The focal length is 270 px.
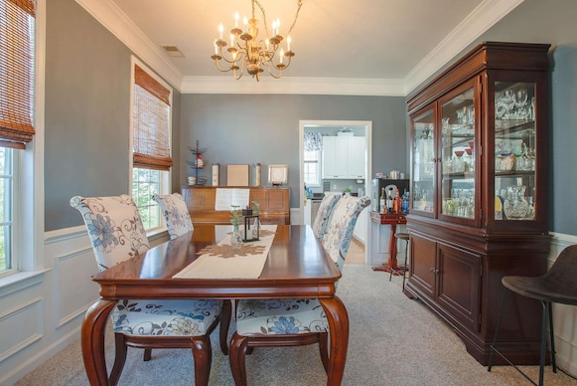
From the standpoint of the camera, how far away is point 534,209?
1731 millimetres

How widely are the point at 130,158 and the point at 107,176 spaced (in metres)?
0.39

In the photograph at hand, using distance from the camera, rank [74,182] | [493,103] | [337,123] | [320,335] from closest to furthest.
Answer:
[320,335] → [493,103] → [74,182] → [337,123]

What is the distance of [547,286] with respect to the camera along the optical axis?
147cm

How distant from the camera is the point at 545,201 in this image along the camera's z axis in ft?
5.63

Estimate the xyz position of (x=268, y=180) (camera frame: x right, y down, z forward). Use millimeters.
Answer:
(-281, -185, 4030)

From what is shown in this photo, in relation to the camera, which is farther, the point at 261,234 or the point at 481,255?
the point at 261,234

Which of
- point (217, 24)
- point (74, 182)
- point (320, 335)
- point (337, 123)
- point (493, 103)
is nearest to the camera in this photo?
point (320, 335)

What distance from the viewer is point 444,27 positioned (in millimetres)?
2626

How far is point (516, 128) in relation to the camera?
181 cm

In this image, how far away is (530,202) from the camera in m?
1.76

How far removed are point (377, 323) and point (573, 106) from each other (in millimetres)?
2006

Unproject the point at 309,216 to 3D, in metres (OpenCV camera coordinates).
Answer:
(0.49, 0.53, 6.22)

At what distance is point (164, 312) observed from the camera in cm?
140

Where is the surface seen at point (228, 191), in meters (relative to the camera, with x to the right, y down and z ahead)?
(-0.82, -0.02, 3.85)

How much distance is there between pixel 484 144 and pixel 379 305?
5.52 ft

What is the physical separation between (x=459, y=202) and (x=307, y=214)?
13.8ft

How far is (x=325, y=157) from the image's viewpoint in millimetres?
6340

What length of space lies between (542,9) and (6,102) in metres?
3.48

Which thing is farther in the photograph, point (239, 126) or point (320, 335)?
point (239, 126)

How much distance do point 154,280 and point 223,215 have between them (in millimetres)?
2509

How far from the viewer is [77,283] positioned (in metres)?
2.18

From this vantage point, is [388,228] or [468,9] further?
[388,228]
